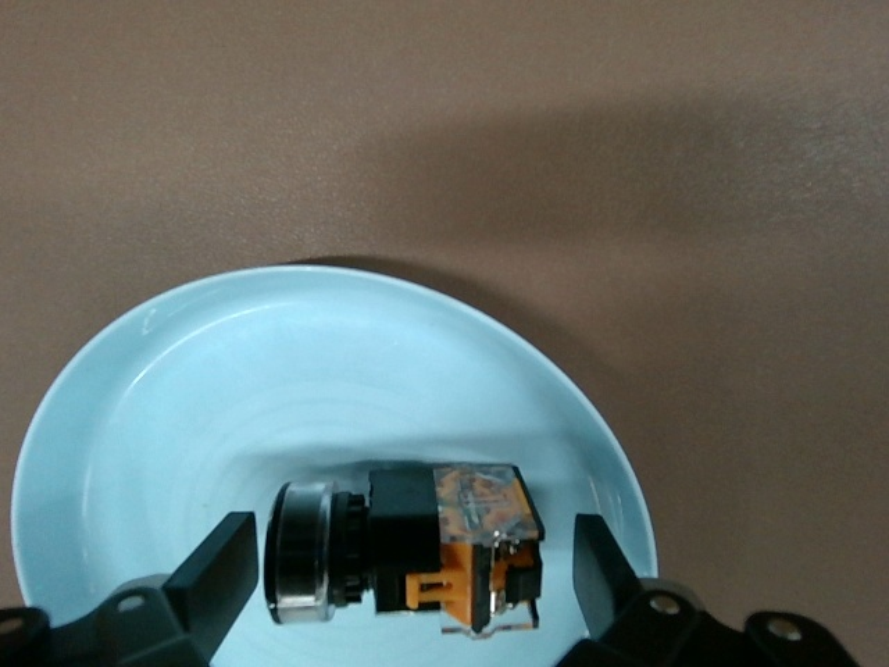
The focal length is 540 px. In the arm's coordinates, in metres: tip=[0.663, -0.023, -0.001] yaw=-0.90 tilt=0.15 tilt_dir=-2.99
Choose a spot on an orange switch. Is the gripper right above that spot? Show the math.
Orange switch: at (471, 534)
Going straight down, the gripper lands at: (415, 543)
Offset right in the picture: about 0.018 m
Offset up in the picture: about 0.023 m
Picture right, in the arm's axes = (cos(yaw), sin(yaw)) = (cos(-0.90), sin(-0.90)) = (0.622, -0.783)
Picture up, in the arm's axes = (-sin(yaw), cos(yaw)) = (0.783, 0.622)
Move = offset right * picture right + offset up * picture up = 0.018 * (0.622, -0.783) + 0.023 * (0.783, 0.622) = (0.029, 0.000) m
Goal = tip + move = (0.663, -0.023) + (0.029, 0.000) = (0.692, -0.023) m
Distance to move = sqrt(0.029^2 + 0.000^2) = 0.029 m
Lined up (within 0.02 m)? 0.029 >= 0.02, so no
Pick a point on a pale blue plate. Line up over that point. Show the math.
Pale blue plate: at (278, 374)
Going straight down, the gripper lands at: (415, 543)
Offset right in the picture: about -0.037 m
Offset up in the picture: about 0.055 m
Picture right, in the arm's axes = (cos(yaw), sin(yaw)) = (cos(-0.90), sin(-0.90)) = (0.622, -0.783)
Picture up, in the arm's axes = (-sin(yaw), cos(yaw)) = (0.783, 0.622)
Move = offset right * picture right + offset up * picture up = -0.037 * (0.622, -0.783) + 0.055 * (0.783, 0.622) = (0.020, 0.063) m
Goal = tip + move = (0.663, -0.023) + (0.020, 0.063) = (0.683, 0.040) m
Distance to move = sqrt(0.020^2 + 0.063^2) = 0.066 m
Already lined up (within 0.02 m)? 0.066 >= 0.02, so no
